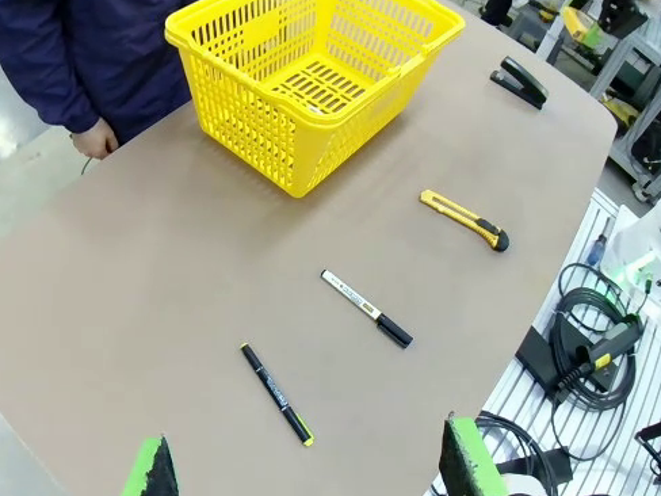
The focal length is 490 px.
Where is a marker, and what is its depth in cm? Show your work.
Position in the image: (386, 324)
Endpoints: (322, 272), (408, 344)
Apparent span = sqrt((408 - 322)**2 + (344 - 272)**2) = 112 px
True span ~ 13.7 cm
Distance from the camera = focal length * true span / apparent span = 490 * 13.7 / 112 = 59.9 cm
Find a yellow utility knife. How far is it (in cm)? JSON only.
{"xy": [497, 239], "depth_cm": 64.4}
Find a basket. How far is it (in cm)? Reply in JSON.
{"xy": [305, 58], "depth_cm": 77.2}
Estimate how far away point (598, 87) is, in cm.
177.1
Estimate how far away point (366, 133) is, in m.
0.645
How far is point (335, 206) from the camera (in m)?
0.653
